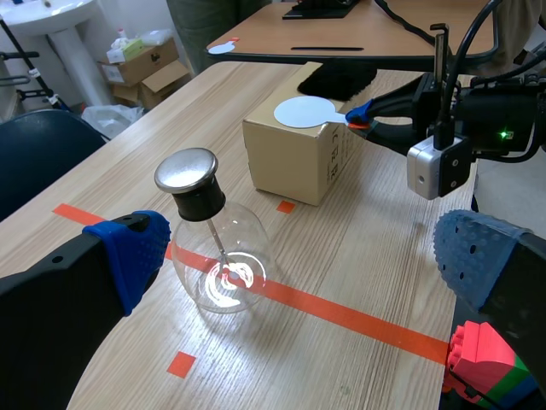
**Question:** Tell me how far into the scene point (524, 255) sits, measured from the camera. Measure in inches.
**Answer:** 2.9 in

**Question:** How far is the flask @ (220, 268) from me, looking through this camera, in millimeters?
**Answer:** 294 mm

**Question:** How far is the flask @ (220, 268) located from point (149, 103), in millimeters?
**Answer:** 2133 mm

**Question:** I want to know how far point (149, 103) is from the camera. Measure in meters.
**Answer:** 2.145 m

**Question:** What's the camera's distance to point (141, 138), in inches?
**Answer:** 23.7 in

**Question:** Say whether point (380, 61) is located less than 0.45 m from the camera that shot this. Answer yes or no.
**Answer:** no

